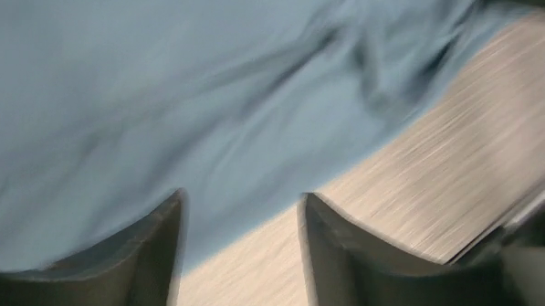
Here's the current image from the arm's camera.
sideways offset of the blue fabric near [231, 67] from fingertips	Left: 1.3 cm
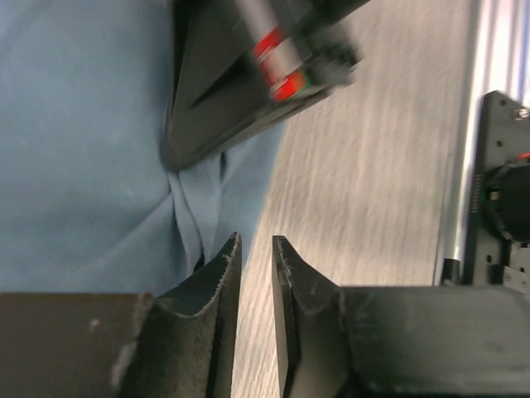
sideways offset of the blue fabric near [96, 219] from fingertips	Left: 7.9 cm
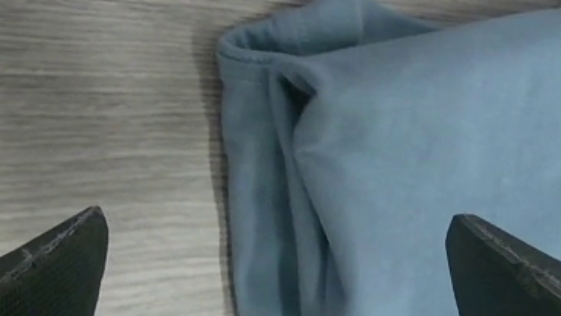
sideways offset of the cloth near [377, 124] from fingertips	Right: 2.9 cm
